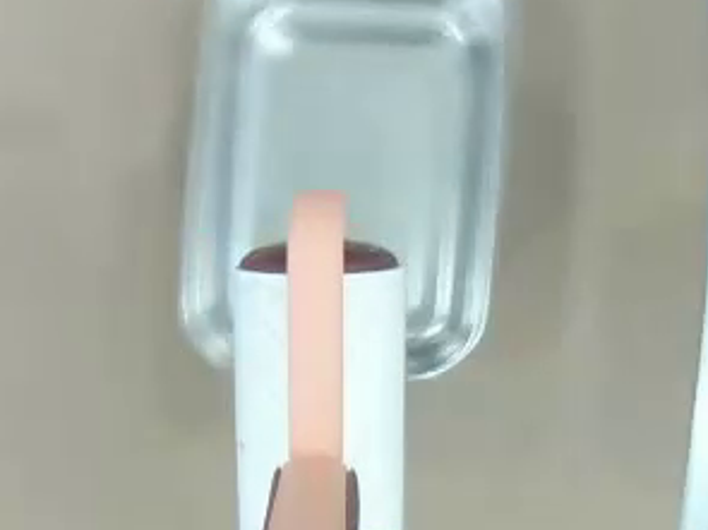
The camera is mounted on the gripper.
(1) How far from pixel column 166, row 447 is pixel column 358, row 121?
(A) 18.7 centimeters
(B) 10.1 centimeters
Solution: (A) 18.7 centimeters
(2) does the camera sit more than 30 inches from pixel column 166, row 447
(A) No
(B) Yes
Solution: (A) No
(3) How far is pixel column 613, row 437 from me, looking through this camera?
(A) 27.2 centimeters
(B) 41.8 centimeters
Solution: (B) 41.8 centimeters
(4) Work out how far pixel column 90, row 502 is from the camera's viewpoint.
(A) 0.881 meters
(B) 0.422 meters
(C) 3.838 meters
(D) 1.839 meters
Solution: (B) 0.422 meters
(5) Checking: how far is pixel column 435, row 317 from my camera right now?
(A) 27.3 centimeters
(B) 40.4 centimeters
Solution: (B) 40.4 centimeters
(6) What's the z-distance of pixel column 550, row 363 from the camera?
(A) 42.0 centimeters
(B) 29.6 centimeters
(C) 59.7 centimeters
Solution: (A) 42.0 centimeters
